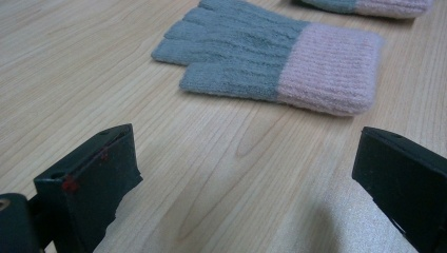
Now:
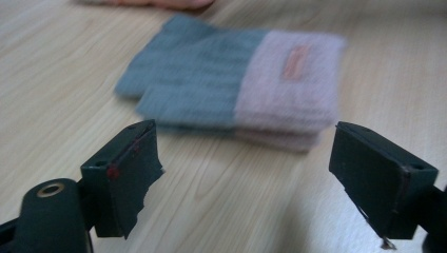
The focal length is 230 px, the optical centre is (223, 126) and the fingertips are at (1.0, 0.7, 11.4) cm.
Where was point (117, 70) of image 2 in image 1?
[153, 37]
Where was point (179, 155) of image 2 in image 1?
[218, 116]
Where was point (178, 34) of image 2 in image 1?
[218, 11]
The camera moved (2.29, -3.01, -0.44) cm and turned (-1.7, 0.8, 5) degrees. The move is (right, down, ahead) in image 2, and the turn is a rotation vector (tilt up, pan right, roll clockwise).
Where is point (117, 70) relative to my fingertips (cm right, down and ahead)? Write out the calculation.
In image 1: (153, 37)
Lens distortion: small
Without the rotation = (153, 37) rotated by (1.7, -0.8, -5) degrees = (141, 35)
Shift in y = 35 − 70 = -35 px
Pixels from centre = 35 − 126 = -91 px
Depth = (focal length × move down − pixels from centre × move ahead) / shift = (230 × (-3.01) − (-91) × (-0.44)) / (-35) = (-692.3 − 40.04) / (-35) = -732.34 / (-35) = 20.9 cm
Right of the camera = (x − centre x) × depth / focal length = (117 − 223) × 20.9 / 230 = -9.6 cm
Down from the camera = (y − centre y) × depth / focal length = (70 − 126) × 20.9 / 230 = -5.1 cm
Offset = (right, down, depth) − fingertips = (-9.6, -5.1, 20.9) − (1.0, 0.7, 11.4) = (-10.6, -5.8, 9.5) cm
Between the fingers? no
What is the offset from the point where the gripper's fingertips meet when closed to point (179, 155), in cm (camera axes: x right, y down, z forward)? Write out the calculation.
In image 1: (218, 116)
Lens distortion: small
Without the rotation = (218, 116) rotated by (1.7, -0.8, -5) degrees = (214, 110)
Shift in y = 110 − 155 = -45 px
Pixels from centre = 110 − 126 = -16 px
Depth = (focal length × move down − pixels from centre × move ahead) / shift = (230 × (-3.01) − (-16) × (-0.44)) / (-45) = (-692.3 − 7.04) / (-45) = -699.34 / (-45) = 15.5 cm
Right of the camera = (x − centre x) × depth / focal length = (179 − 223) × 15.5 / 230 = -3.0 cm
Down from the camera = (y − centre y) × depth / focal length = (155 − 126) × 15.5 / 230 = 2.0 cm
Offset = (right, down, depth) − fingertips = (-3.0, 2.0, 15.5) − (1.0, 0.7, 11.4) = (-4.0, 1.3, 4.1) cm
Between the fingers? no
